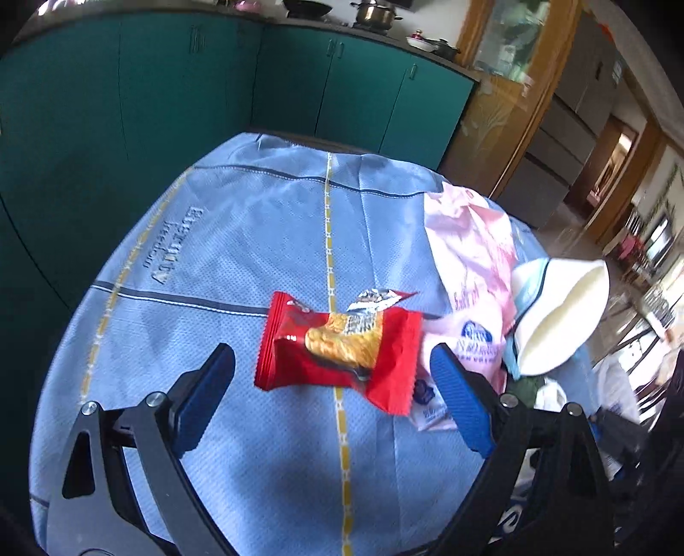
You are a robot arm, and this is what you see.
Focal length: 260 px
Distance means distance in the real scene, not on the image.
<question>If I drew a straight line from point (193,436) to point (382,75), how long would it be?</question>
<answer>Approximately 1.643 m</answer>
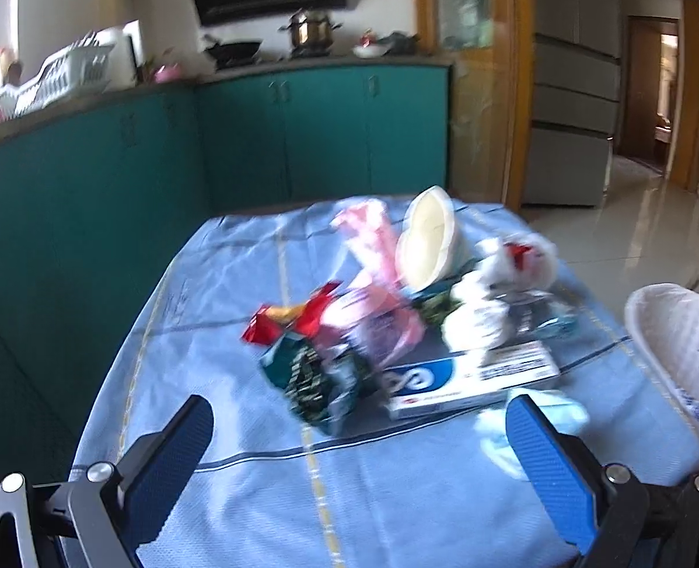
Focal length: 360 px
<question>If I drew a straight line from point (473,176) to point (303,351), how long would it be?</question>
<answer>Approximately 1.544 m</answer>
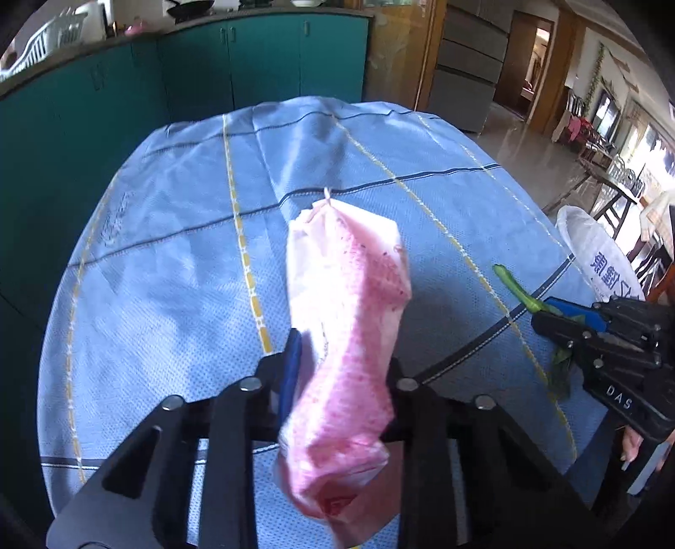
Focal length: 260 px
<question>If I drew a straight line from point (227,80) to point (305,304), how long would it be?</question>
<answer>Approximately 1.663 m</answer>
